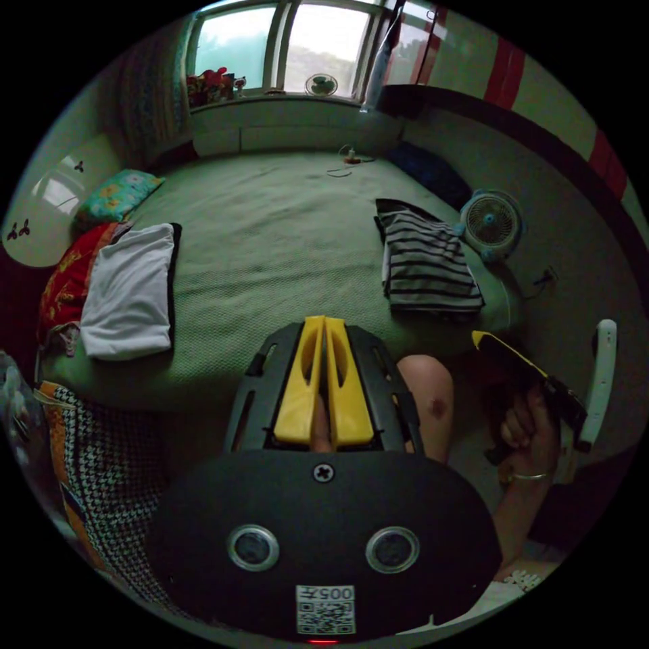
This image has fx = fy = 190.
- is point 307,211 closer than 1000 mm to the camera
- Yep.
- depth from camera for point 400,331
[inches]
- It's about 19.6 in away.
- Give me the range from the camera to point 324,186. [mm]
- I'd say 833 mm.
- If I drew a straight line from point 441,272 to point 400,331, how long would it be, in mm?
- approx 218 mm
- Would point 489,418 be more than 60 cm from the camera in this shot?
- Yep.
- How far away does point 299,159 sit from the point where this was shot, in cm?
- 106.7 cm from the camera.
